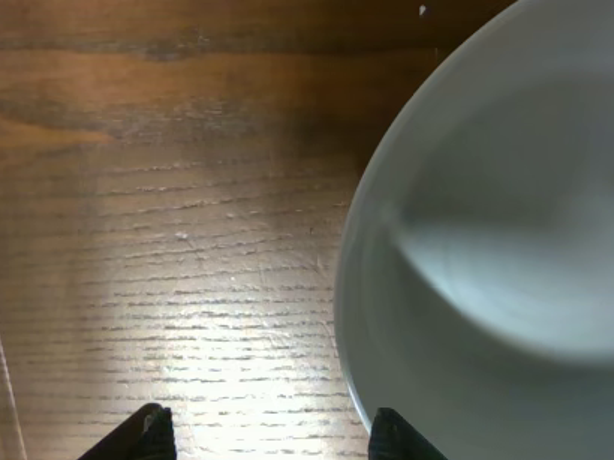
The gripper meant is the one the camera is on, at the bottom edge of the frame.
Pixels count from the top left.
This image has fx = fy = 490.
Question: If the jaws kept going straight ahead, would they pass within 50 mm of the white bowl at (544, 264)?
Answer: no

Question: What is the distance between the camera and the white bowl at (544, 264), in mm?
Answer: 132

